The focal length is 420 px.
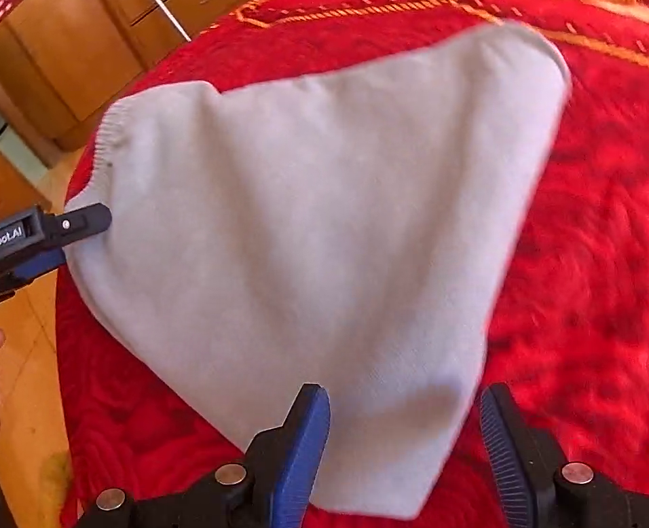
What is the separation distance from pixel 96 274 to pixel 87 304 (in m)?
0.023

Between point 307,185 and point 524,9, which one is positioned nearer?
point 307,185

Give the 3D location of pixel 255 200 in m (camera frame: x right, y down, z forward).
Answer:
(-0.033, -0.029, 0.194)

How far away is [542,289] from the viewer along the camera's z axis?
139mm

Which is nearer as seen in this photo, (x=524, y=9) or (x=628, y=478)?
(x=628, y=478)

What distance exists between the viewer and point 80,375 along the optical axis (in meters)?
0.237

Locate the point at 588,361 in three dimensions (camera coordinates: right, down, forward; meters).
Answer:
(0.089, 0.033, 0.119)

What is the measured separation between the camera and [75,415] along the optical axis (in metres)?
0.218

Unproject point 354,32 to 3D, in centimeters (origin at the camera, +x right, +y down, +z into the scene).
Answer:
(1.6, -18.4, 29.6)

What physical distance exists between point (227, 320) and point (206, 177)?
8.3 cm

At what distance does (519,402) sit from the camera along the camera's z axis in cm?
12.3

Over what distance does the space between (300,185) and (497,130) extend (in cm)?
8.8

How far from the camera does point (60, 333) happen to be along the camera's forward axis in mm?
270

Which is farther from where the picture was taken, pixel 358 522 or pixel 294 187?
pixel 294 187

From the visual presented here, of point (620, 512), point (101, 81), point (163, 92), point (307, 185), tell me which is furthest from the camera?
point (101, 81)

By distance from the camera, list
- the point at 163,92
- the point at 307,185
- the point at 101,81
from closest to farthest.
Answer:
1. the point at 307,185
2. the point at 163,92
3. the point at 101,81

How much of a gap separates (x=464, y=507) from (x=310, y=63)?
28.9 centimetres

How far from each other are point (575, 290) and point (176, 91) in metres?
0.269

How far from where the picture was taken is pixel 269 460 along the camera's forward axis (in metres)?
0.082

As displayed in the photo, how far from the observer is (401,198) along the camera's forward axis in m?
0.162

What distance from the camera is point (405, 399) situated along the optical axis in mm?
130

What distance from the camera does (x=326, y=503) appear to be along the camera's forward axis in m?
0.133

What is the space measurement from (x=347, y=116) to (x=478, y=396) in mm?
140
